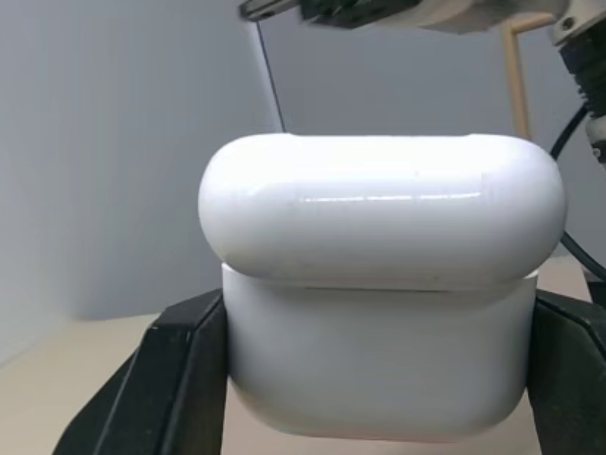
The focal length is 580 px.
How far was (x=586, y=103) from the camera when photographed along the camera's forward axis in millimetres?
275

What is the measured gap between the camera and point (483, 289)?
8.3 centimetres

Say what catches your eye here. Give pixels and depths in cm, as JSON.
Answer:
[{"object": "white case", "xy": [379, 308], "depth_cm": 8.5}]

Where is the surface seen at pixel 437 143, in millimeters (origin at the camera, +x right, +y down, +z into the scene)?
(18, -11, 79)

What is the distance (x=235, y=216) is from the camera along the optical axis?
3.01 inches

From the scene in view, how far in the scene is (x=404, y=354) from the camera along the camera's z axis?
0.282ft

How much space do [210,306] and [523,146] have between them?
51 mm

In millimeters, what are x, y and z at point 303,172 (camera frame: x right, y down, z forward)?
(0, -7, 77)

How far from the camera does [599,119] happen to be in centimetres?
27.1

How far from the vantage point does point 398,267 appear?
7.6cm

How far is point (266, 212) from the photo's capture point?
2.99 inches

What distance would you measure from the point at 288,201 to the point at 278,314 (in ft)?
0.065

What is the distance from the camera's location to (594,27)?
25.9cm
